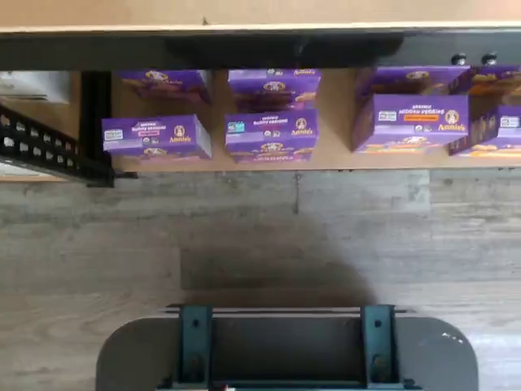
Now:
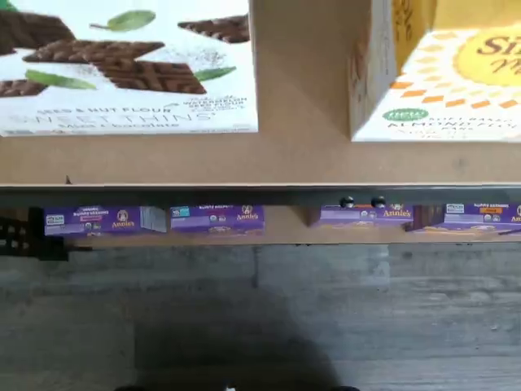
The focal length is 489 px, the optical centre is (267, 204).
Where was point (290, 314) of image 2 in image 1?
[330, 239]
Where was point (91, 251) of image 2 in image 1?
[136, 178]
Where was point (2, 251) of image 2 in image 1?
[60, 167]
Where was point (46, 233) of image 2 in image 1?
[105, 148]
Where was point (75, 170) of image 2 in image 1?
[211, 12]
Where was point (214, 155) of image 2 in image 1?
out of view
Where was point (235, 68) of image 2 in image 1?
out of view
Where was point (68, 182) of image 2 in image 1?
[205, 24]
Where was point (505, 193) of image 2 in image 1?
out of view
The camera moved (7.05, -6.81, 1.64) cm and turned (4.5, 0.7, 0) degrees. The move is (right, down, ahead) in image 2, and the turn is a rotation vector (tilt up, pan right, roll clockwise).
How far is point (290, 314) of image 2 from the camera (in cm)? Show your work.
In image 1: (330, 239)
Lens distortion: small
Without the rotation = (330, 239) rotated by (-4.5, -0.7, 0) degrees = (324, 278)
Shift in y = 278 − 314 = -36 px
Pixels from centre = 278 − 204 = 74 px
Depth = (focal length × move down − pixels from centre × move ahead) / shift = (489 × (-6.81) − 74 × 1.64) / (-36) = (-3330.09 − 121.36) / (-36) = -3451.45 / (-36) = 95.9 cm
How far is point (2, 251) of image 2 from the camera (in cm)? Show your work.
In image 1: (60, 167)
Lens distortion: small
Without the rotation = (60, 167) rotated by (-4.5, -0.7, 0) degrees = (54, 205)
Shift in x = 54 − 2 = 52 px
Pixels from centre = 54 − 267 = -213 px
Depth = (focal length × move right − pixels from centre × move ahead) / shift = (489 × 7.05 − (-213) × 1.64) / 52 = (3447.45 − (-349.32)) / 52 = 3796.77 / 52 = 73.0 cm
